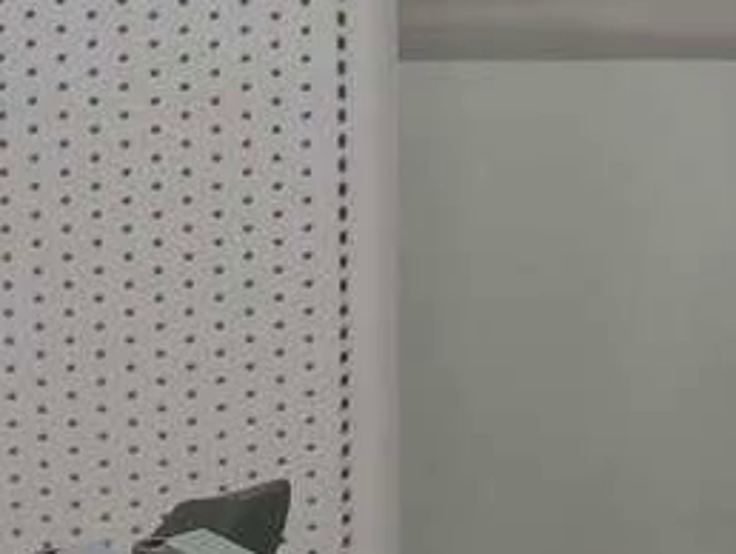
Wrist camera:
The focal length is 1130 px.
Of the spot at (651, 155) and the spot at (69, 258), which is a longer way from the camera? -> The spot at (651, 155).
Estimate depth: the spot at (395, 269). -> About 27 inches.
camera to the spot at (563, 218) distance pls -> About 46 inches.
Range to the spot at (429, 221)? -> About 46 inches.
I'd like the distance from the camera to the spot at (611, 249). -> About 46 inches.
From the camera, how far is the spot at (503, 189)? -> About 46 inches.
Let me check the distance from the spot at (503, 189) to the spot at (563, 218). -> About 3 inches.
